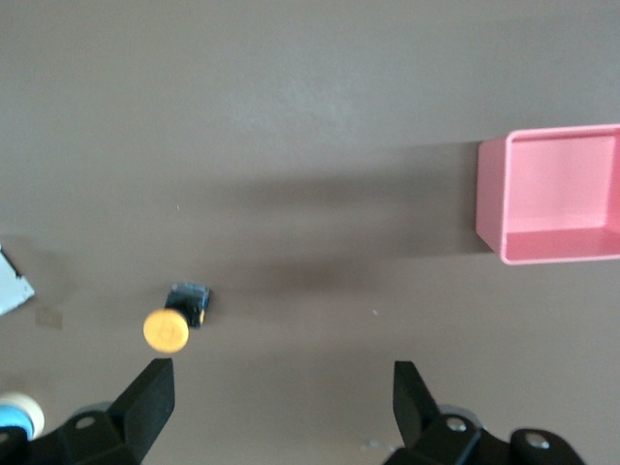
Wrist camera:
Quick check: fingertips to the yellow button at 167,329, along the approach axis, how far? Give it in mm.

155 millimetres

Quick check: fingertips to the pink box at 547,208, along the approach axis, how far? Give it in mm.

211 millimetres

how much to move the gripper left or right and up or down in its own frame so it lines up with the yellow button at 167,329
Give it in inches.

4.4 inches left and 1.6 inches down

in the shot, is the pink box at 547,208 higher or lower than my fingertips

Higher

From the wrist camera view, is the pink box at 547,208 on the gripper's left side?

No

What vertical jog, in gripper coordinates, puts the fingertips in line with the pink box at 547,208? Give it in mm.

61 millimetres up

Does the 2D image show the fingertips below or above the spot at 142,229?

Below

